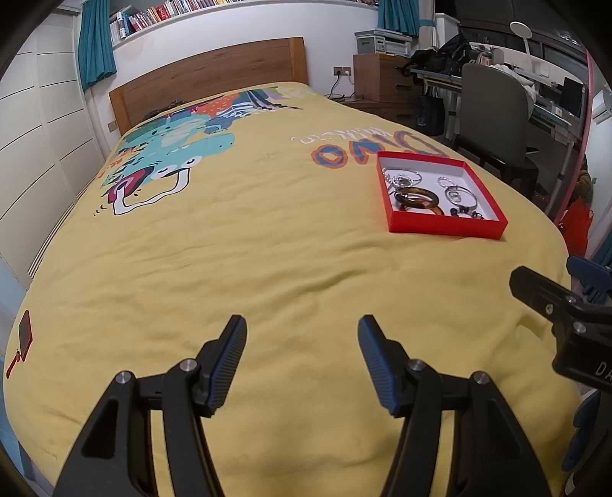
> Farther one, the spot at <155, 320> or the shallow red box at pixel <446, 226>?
The shallow red box at pixel <446, 226>
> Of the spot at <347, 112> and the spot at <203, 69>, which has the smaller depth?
The spot at <347, 112>
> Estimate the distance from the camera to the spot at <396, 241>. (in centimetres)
Around 29.3 cm
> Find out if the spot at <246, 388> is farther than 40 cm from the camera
No
